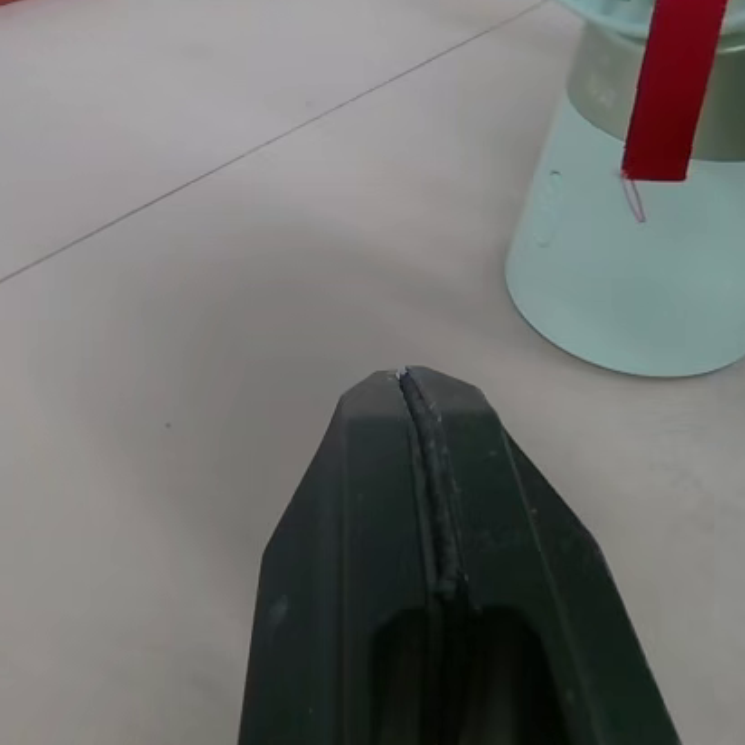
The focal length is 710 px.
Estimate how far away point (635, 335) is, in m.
0.188
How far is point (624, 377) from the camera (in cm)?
19.5
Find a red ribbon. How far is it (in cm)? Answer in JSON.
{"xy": [673, 42], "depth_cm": 11.4}
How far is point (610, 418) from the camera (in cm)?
18.4
